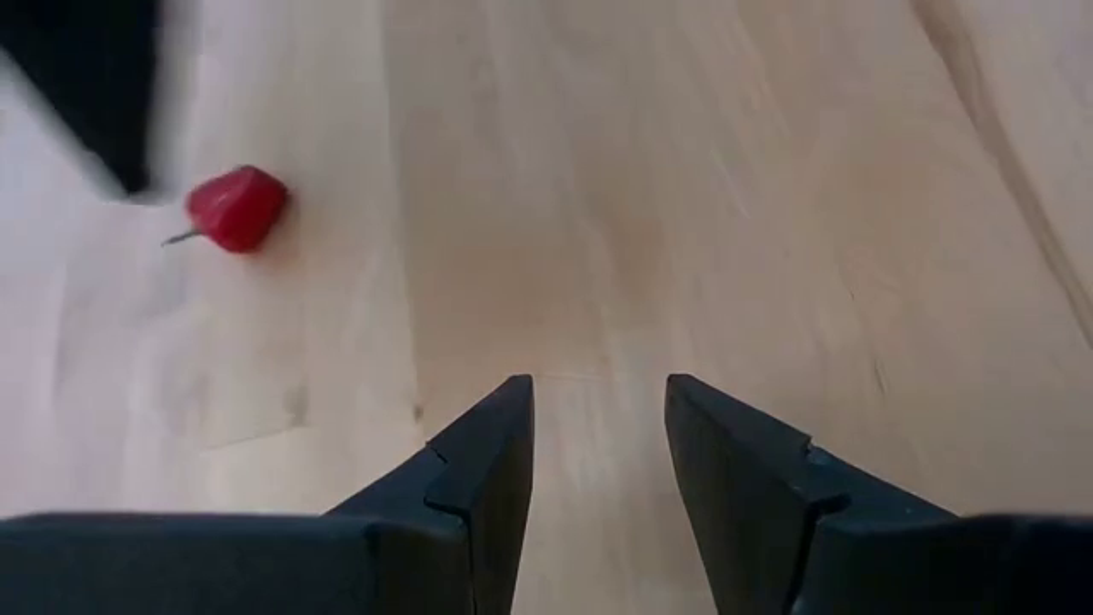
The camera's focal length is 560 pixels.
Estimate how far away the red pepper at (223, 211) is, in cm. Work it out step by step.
Physical span ≈ 3.3 cm
Opposite edges: (189, 194), (266, 233)
Apparent span = √((266 - 189)² + (233 - 194)²) = 86 px
Depth = focal length · physical span / apparent span = 560 · 3.3 / 86 = 21.5 cm
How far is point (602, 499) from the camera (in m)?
0.16
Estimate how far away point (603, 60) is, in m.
0.20
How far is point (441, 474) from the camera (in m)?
0.07
